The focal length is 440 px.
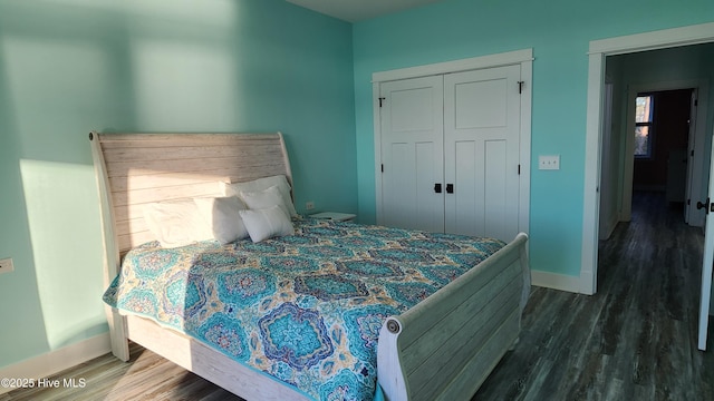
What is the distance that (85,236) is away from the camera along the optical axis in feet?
9.34

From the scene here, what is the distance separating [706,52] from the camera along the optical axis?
5.79m

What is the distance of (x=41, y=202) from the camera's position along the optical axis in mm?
2635

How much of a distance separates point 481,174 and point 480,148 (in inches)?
9.8

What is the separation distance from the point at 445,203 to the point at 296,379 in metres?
3.03

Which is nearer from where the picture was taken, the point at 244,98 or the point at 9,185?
the point at 9,185

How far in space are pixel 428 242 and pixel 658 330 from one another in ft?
5.89

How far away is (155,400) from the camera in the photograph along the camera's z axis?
7.94 feet

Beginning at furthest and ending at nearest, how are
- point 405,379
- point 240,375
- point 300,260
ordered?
1. point 300,260
2. point 240,375
3. point 405,379

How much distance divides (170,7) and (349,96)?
2179mm

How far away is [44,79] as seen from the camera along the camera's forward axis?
261 cm

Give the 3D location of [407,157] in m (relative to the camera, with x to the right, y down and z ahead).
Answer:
(0.55, -0.46, 4.72)

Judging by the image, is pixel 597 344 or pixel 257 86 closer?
pixel 597 344

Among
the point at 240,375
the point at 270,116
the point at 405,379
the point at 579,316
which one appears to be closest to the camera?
the point at 405,379

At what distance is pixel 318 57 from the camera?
14.8 ft

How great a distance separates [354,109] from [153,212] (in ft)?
8.82

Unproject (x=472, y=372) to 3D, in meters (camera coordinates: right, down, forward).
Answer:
(0.58, 0.87, 2.21)

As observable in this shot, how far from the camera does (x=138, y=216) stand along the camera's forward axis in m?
2.98

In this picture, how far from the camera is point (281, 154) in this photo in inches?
159

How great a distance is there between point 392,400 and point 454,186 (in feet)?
10.1

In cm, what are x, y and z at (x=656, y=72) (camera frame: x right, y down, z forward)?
(426, -182, 620)

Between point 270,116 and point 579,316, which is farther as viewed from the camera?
point 270,116

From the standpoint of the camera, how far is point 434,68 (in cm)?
437
